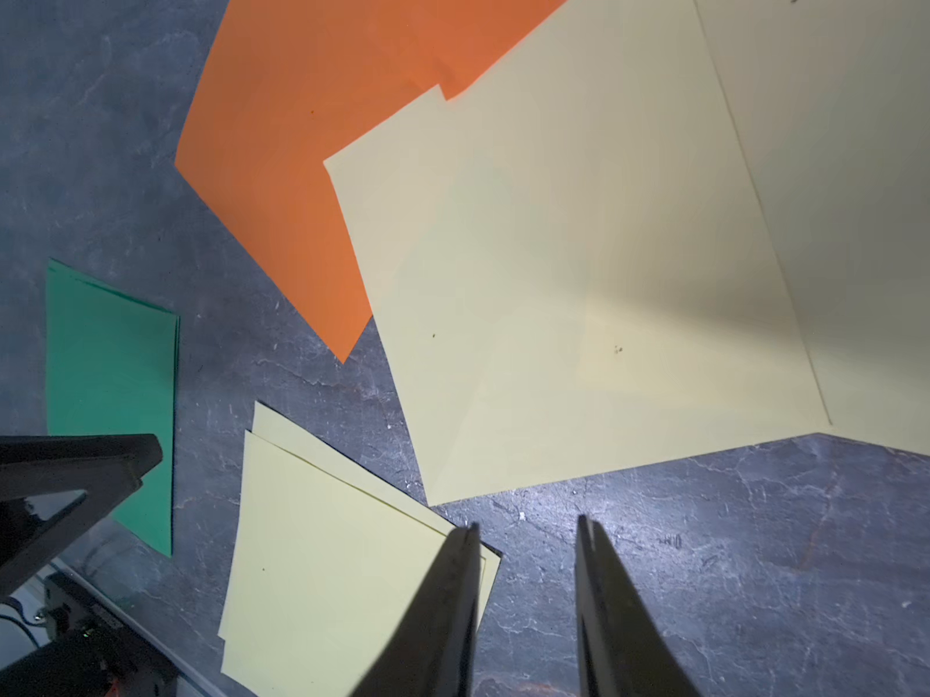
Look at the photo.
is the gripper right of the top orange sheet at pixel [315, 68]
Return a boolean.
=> true
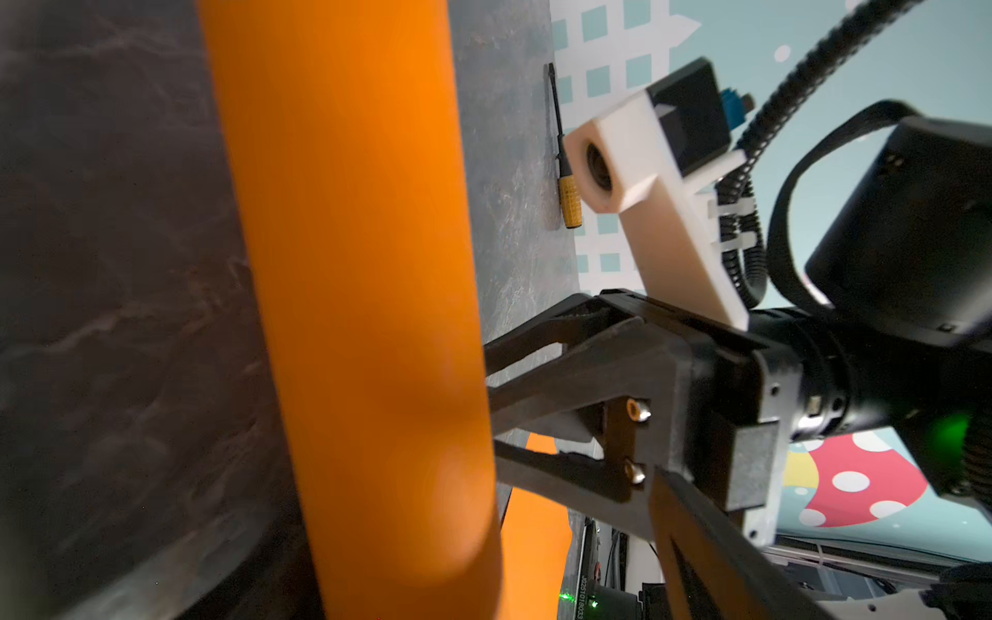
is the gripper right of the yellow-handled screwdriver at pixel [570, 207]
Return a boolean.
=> false
